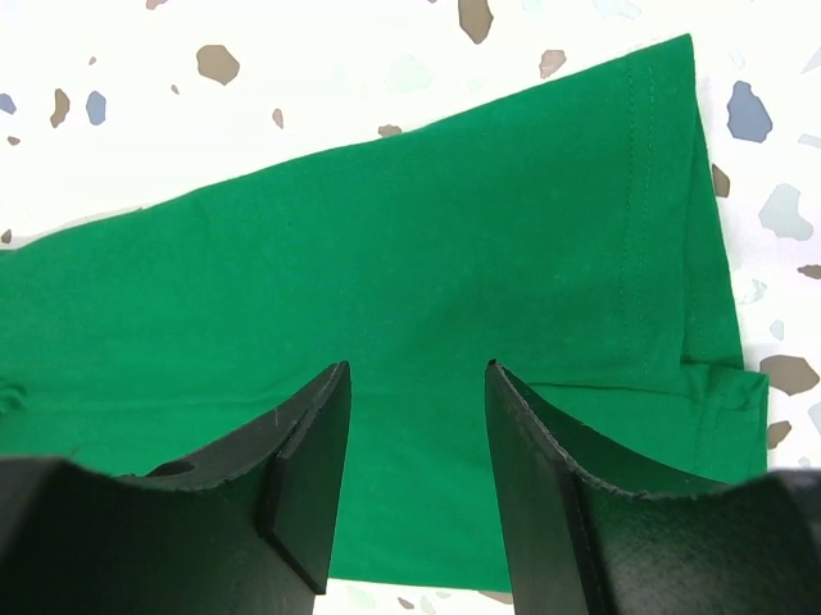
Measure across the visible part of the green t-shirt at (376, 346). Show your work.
Physical span ≈ 22.4 cm
Opposite edges: (316, 154), (451, 586)
Span in pixels = √((451 - 316)² + (586 - 154)²) = 453 px
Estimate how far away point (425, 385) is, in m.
0.228
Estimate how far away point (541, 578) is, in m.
0.080
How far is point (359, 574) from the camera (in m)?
0.276
